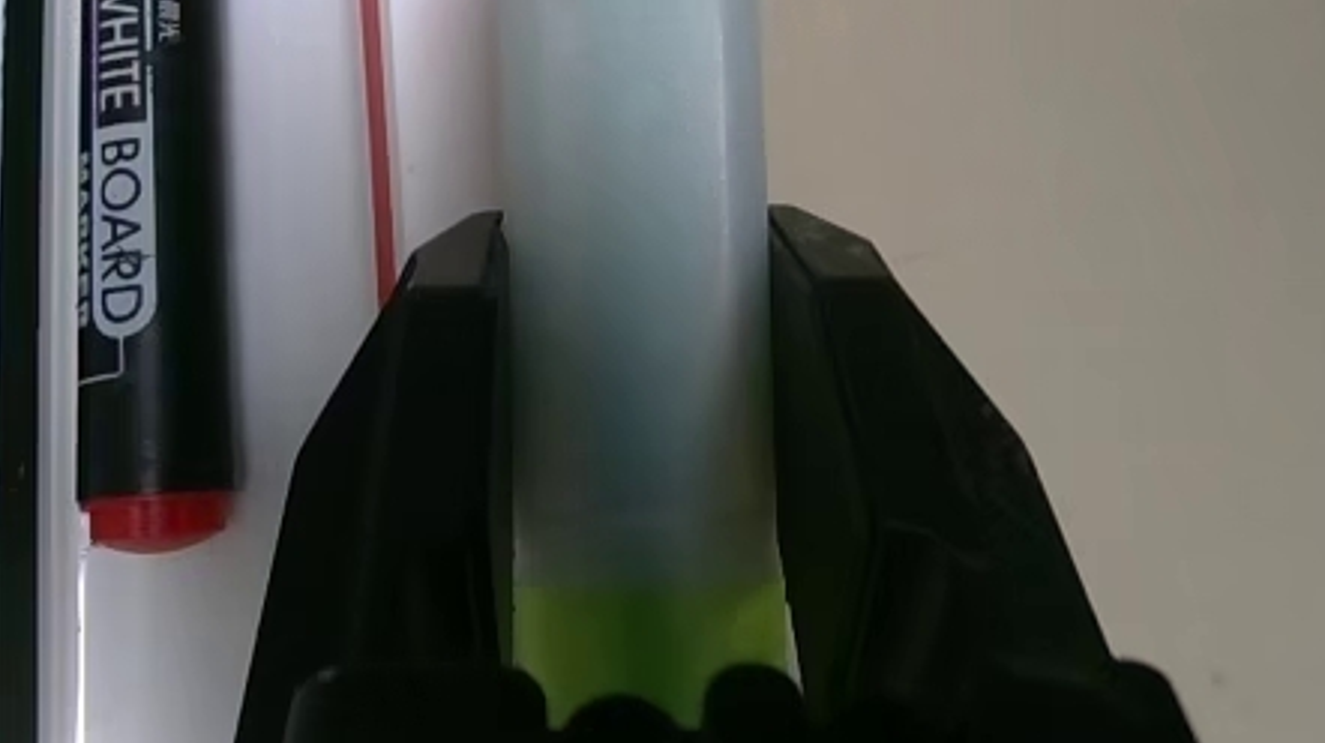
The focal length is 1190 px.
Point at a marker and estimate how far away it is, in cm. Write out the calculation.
Pixel: (157, 411)
Opposite edges: (82, 98), (220, 98)
Span in pixels = 220 - 82 = 138 px
Real span: about 1.7 cm
Depth = focal length * real span / span in pixels = 1190 * 1.7 / 138 = 14.7 cm
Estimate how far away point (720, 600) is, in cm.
10.1
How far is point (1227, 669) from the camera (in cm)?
13.9
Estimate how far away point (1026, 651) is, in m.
0.067
